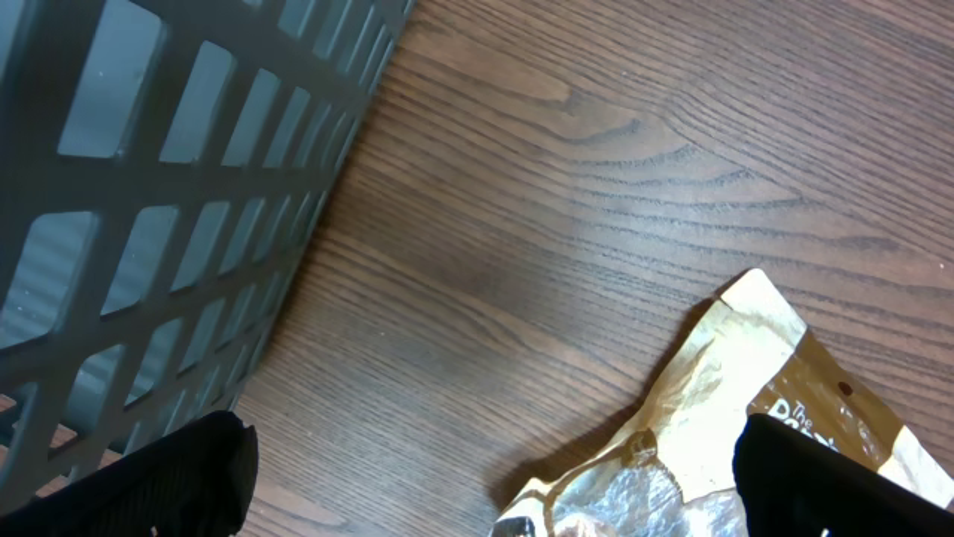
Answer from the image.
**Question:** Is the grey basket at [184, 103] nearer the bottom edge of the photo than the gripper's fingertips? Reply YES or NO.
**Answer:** NO.

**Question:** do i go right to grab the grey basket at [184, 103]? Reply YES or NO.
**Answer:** NO

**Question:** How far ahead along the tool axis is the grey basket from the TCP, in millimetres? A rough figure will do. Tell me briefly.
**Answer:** Something like 29 mm.

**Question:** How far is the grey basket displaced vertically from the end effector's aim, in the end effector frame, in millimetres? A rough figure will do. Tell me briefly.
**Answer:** About 60 mm up.

